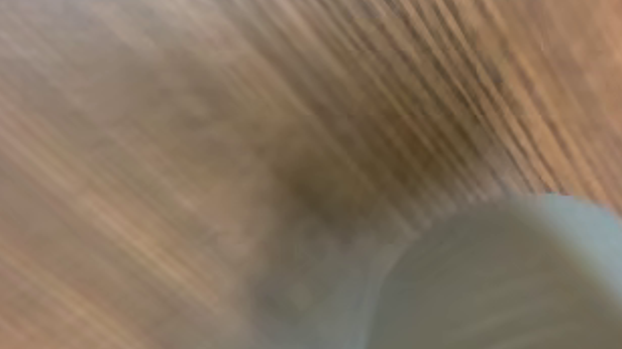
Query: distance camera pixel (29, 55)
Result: approx. 13.6 cm
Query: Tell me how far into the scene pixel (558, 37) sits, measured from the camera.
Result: approx. 14.3 cm
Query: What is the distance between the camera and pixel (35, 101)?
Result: approx. 13.9 cm
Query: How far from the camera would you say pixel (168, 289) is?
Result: approx. 15.6 cm
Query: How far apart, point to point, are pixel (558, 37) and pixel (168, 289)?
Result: approx. 10.6 cm
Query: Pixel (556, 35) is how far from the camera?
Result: approx. 14.2 cm
